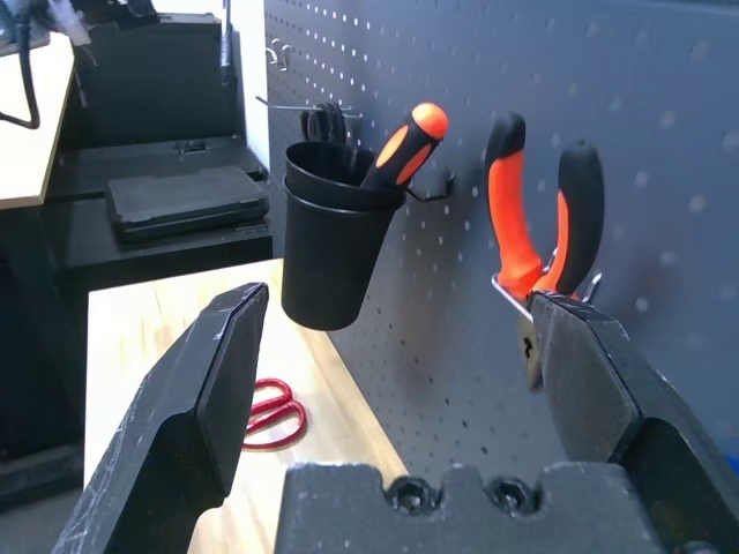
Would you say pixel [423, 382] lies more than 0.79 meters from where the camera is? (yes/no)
No
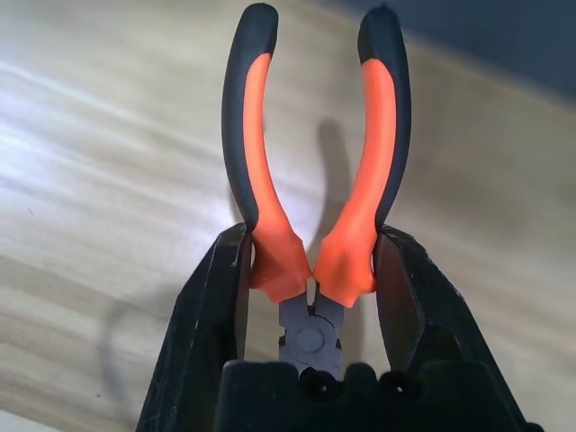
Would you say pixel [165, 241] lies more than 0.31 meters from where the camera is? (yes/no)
No
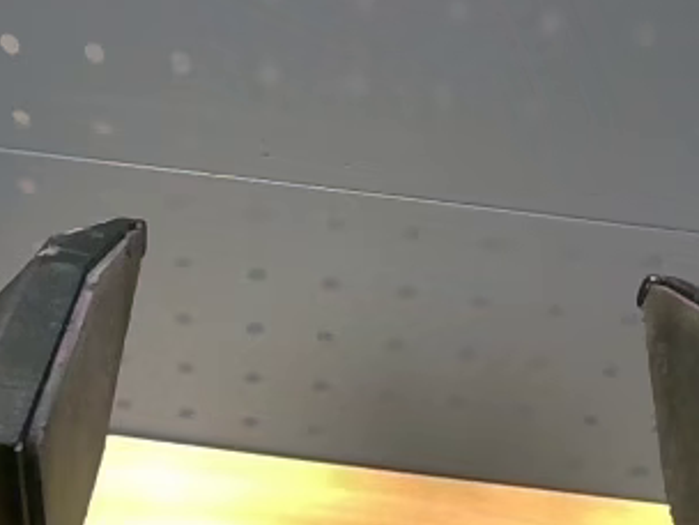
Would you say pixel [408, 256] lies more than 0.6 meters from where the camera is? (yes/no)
No
